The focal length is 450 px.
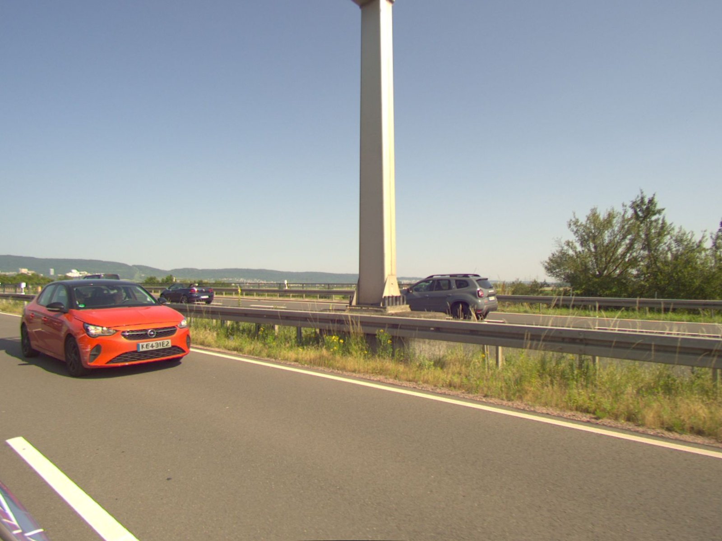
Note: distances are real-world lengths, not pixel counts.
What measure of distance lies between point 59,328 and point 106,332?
2.37 ft

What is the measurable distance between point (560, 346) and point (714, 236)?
61.1 feet

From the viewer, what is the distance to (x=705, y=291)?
18.3 meters

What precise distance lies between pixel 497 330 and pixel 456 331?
636 millimetres

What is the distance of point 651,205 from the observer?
65.6 feet

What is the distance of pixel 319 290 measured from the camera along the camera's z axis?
28.3 metres

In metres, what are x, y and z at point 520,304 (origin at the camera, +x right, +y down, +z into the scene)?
(5.03, 1.06, 14.27)

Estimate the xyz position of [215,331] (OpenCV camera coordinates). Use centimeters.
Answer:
(-336, 137, 1038)

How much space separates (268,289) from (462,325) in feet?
92.8

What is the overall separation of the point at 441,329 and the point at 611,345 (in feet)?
7.34

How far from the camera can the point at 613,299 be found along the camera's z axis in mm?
20858

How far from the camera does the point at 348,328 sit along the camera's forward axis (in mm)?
7817

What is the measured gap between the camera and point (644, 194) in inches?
794

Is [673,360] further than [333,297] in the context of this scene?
No

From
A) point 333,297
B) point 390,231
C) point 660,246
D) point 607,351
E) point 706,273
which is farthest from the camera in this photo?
point 333,297

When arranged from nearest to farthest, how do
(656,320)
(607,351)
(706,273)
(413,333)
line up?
(607,351) → (413,333) → (656,320) → (706,273)

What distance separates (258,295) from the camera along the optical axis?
34.3m

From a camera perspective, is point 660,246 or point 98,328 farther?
point 660,246

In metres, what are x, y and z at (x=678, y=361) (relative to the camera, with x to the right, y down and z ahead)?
(3.37, 0.94, 4.84)

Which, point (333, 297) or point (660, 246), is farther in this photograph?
point (333, 297)

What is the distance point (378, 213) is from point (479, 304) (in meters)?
8.14

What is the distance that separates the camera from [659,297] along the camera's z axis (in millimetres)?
20618

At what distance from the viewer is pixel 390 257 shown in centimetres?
798
